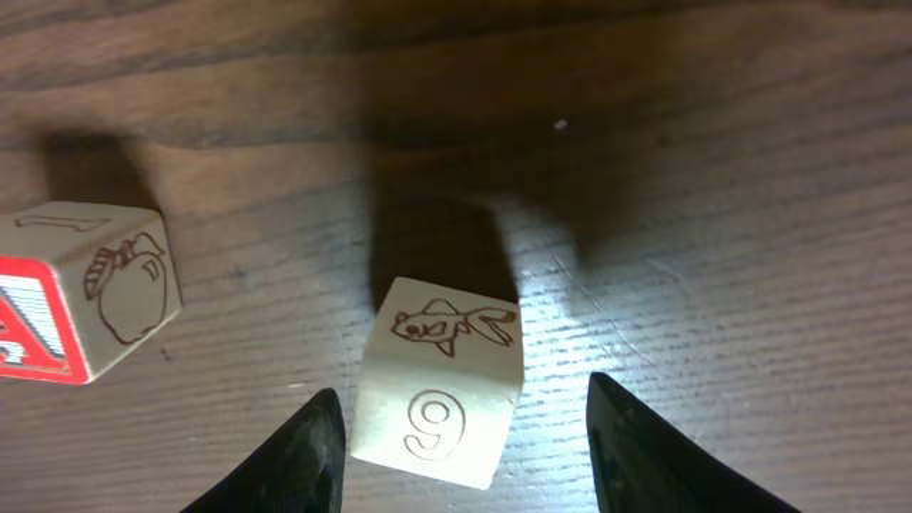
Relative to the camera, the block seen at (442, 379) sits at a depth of 0.092m.
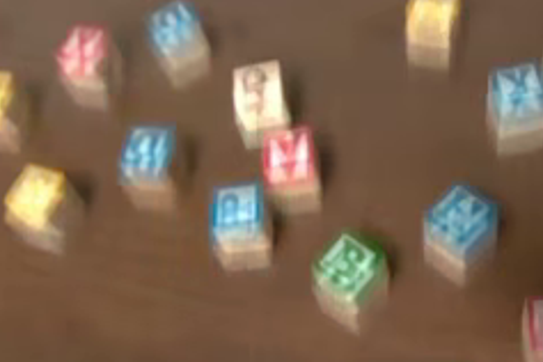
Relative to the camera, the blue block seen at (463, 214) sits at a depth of 0.399m.
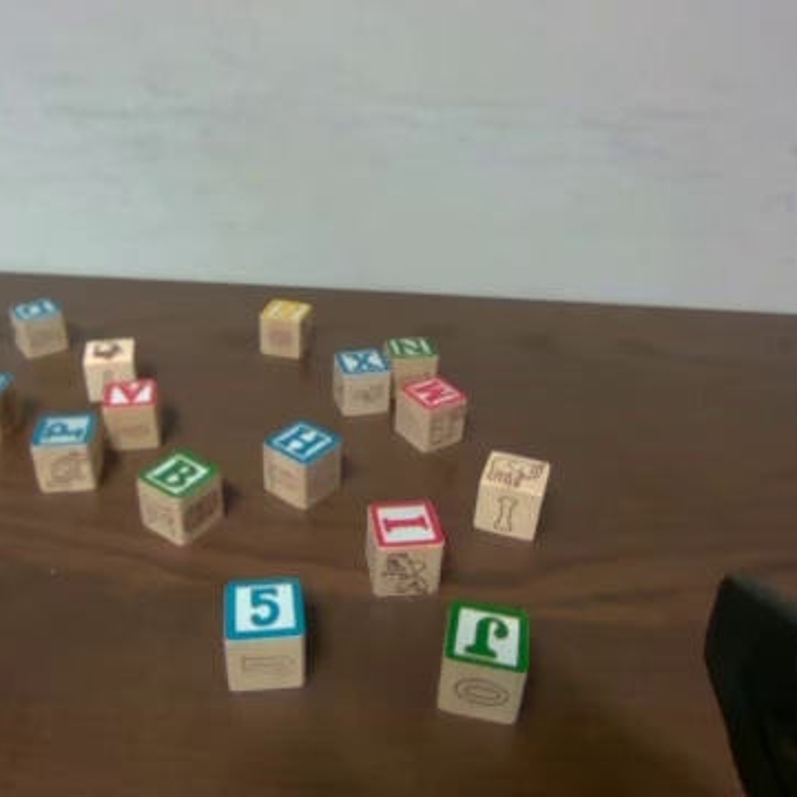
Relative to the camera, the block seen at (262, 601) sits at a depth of 0.279m.
